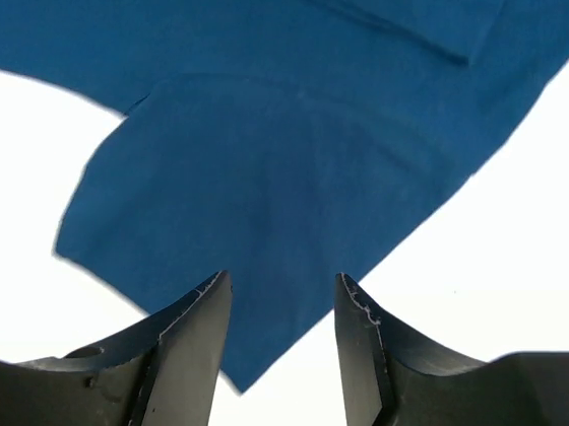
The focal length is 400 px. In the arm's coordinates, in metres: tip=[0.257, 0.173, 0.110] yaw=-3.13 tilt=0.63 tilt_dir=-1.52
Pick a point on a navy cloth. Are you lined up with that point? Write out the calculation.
Navy cloth: pixel (301, 126)
Where the gripper would land if lowered vertically: (292, 226)
Error right in the image ≈ 0.006 m
Error up in the image ≈ 0.059 m
Image right, in the arm's axes = (cos(yaw), sin(yaw)) = (cos(-3.13), sin(-3.13)) = (-1.000, -0.012)
Image up, in the arm's axes = (-sin(yaw), cos(yaw)) = (0.012, -1.000)
Move = error right · image right + error up · image up = 0.006 · (-1.000, -0.012) + 0.059 · (0.012, -1.000) = (-0.005, -0.059) m
Goal = tip + move = (0.257, 0.173) + (-0.005, -0.059) = (0.252, 0.114) m
Distance to move = √((-0.005)² + (-0.059)²) = 0.059 m
Lined up (within 0.02 m)? 0.059 ≥ 0.02, so no
